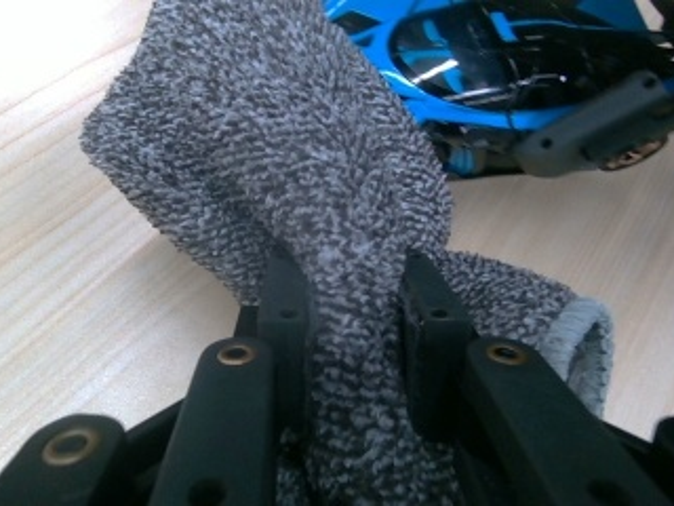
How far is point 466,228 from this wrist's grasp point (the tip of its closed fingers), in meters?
0.097

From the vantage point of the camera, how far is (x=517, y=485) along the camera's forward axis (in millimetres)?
53

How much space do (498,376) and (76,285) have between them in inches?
5.49

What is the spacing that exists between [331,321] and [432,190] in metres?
0.043

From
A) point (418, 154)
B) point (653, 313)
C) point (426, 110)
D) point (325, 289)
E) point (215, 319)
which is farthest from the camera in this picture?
point (653, 313)

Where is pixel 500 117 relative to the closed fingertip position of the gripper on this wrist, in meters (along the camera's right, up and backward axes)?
(0.047, 0.048, -0.024)

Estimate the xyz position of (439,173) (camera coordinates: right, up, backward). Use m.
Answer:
(0.024, 0.019, -0.110)

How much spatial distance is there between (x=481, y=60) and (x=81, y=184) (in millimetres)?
145

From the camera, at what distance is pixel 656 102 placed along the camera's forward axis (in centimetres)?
12.5

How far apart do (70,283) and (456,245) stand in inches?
5.70

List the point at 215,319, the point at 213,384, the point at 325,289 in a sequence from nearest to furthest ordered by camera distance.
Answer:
the point at 213,384 → the point at 325,289 → the point at 215,319

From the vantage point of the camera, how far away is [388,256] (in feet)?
0.292

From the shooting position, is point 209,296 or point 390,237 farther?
point 209,296

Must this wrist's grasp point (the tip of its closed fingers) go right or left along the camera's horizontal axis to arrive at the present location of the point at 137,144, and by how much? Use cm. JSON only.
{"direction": "left", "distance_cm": 4.3}

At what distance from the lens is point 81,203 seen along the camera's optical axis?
161 mm

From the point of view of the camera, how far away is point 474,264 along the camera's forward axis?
0.106 m

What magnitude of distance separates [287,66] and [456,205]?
11.8 centimetres

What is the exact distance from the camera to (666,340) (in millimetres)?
195

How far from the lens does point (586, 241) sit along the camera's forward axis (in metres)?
0.206

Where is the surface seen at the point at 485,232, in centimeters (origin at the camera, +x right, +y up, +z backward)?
(6.1, 0.8, -19.5)

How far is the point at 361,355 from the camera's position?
0.078 m

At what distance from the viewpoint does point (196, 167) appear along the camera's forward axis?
0.094 m

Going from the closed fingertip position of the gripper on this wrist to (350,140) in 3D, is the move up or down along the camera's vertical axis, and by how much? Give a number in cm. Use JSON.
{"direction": "up", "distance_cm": 3.1}

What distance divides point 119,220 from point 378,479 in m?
0.133

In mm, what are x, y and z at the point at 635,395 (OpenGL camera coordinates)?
(112, -54, -181)

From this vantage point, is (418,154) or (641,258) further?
(641,258)

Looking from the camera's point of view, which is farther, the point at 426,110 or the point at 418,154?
the point at 426,110
